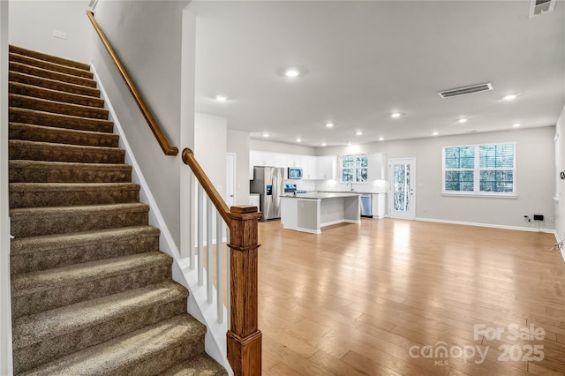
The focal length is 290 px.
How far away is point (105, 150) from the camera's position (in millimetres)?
2875

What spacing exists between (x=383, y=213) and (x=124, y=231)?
8815mm

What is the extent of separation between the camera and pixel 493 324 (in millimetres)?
2631

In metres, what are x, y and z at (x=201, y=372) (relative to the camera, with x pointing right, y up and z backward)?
(-0.47, -1.07, -1.65)

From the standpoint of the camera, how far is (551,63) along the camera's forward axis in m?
3.17

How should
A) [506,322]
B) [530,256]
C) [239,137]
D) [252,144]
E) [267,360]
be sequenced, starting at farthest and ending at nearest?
[252,144]
[239,137]
[530,256]
[506,322]
[267,360]

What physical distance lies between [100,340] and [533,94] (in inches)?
233

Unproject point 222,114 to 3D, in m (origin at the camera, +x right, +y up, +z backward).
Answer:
(-1.20, 1.47, -5.72)

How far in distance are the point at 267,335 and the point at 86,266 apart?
1.48 meters

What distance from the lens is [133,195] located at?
8.75 feet

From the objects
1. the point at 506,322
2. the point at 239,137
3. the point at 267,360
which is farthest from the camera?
the point at 239,137

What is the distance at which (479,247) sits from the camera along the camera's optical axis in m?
5.50

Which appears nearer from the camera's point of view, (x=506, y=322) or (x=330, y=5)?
(x=330, y=5)

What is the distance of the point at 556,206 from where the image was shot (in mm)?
6402

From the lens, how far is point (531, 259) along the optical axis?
15.3 feet

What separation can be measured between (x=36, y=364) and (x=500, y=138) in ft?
31.3

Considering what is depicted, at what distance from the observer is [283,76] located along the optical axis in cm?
367

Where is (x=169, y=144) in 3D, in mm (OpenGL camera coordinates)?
(-882, 340, -2232)

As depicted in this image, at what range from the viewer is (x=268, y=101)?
4.82 meters

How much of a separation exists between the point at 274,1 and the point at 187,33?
72 centimetres

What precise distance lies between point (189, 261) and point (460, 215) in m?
8.39

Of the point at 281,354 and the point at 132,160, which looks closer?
the point at 281,354
